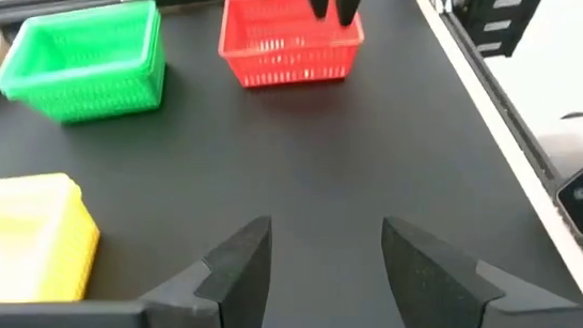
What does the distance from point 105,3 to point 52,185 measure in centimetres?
39.5

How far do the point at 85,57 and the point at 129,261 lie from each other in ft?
0.942

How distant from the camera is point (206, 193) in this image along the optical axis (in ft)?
1.121

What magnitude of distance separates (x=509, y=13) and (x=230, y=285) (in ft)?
2.257

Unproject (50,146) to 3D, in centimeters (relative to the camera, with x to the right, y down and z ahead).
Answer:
(-27.1, -1.9, 39.1)

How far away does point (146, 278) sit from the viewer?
29.8 centimetres

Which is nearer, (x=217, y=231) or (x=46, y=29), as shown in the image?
(x=217, y=231)

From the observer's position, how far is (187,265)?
11.88 inches

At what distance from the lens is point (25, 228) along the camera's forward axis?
12.52 inches

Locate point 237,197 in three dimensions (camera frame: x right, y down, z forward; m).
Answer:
(-0.052, 0.032, 0.336)

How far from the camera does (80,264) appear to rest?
11.09 inches

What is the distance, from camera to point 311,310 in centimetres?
26.8

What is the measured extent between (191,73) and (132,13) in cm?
9.2

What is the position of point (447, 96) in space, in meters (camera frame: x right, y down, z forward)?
(0.173, -0.074, 0.379)

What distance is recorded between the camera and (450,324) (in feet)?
0.221

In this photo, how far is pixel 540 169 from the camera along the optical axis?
0.313 metres

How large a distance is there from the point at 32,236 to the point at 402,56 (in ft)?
1.439

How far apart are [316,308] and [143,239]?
6.70 inches

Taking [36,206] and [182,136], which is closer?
[36,206]

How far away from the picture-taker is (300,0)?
1.415ft
